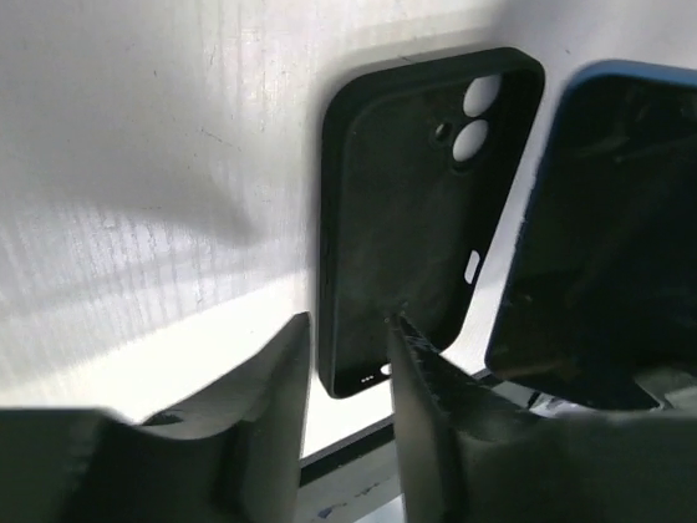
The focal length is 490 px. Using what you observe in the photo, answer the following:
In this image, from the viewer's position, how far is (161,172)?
0.116m

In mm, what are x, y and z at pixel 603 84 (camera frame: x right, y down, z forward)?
(65, -45, 123)

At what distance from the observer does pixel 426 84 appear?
0.437 feet

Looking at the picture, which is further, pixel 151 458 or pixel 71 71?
pixel 71 71

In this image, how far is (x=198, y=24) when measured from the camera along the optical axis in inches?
3.89

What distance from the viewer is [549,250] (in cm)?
16.0

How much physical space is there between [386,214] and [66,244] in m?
0.094

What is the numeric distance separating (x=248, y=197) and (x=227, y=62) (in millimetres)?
38

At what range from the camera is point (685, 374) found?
0.170 meters

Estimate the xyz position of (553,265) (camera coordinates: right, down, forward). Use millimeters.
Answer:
(69, 1, 164)

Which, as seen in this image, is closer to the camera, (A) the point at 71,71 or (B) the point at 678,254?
(A) the point at 71,71

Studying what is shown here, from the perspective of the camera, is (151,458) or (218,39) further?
(218,39)

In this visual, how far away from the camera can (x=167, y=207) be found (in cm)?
12.3

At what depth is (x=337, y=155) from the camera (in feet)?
0.453

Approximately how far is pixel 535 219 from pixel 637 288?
0.042 meters

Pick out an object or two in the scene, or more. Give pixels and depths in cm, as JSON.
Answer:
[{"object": "phone case", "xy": [407, 222], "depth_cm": 17.3}]

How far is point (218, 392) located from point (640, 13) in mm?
188

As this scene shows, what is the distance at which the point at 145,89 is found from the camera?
0.334ft
